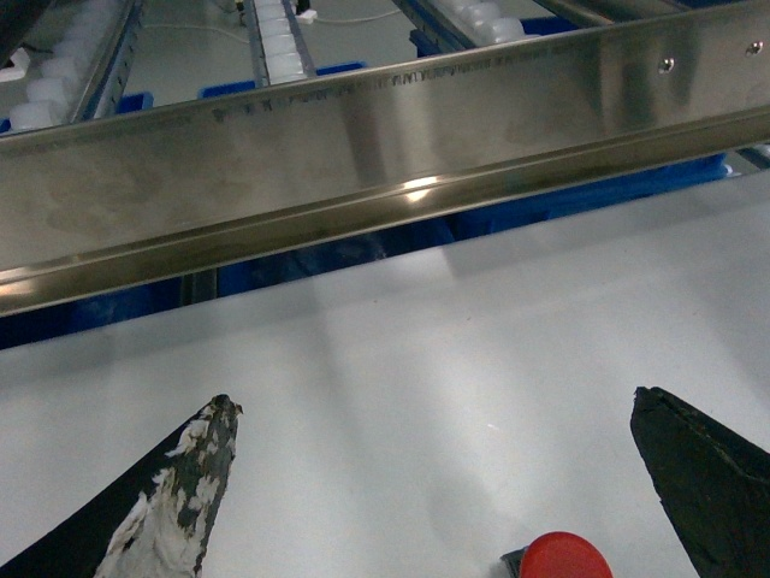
Prompt: With respect to the red button at 560,554, does a rightward slide of the gripper in the camera image move it away from it or toward it?
Response: Toward it

Prompt: A cursor meant for the red button at 560,554 was placed on the shiny metal shelf beam at 181,189 by mistake. Which direction, as seen in this photo, corrects it: right or left?
Response: Right

